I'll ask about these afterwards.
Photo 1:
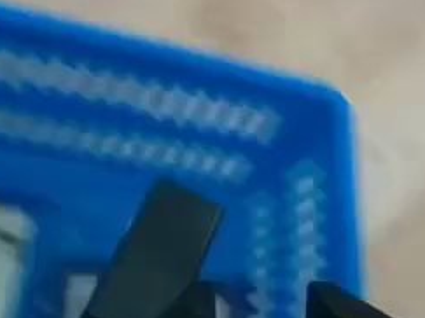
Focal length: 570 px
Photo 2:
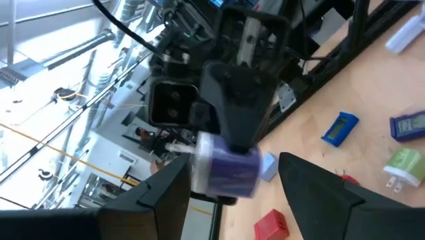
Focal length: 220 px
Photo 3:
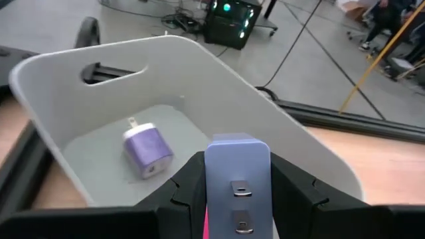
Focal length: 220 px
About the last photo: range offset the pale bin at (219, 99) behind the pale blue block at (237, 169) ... 11.8 cm
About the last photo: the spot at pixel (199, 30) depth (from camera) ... 232.3 cm
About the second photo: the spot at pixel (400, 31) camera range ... 37.0 cm
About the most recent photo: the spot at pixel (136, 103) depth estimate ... 22.0 cm
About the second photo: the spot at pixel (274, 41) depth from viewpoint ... 17.9 cm
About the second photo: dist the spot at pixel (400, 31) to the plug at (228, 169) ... 44.5 cm
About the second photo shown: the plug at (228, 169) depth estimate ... 11.3 cm
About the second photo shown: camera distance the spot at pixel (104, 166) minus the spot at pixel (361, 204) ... 472.4 cm
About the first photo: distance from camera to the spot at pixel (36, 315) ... 16.6 cm
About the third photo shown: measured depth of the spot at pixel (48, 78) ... 13.6 cm
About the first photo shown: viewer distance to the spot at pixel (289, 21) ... 25.9 cm
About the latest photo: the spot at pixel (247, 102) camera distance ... 19.2 cm
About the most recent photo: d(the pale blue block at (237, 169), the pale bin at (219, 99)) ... 12.5 cm
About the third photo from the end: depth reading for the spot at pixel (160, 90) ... 17.2 cm
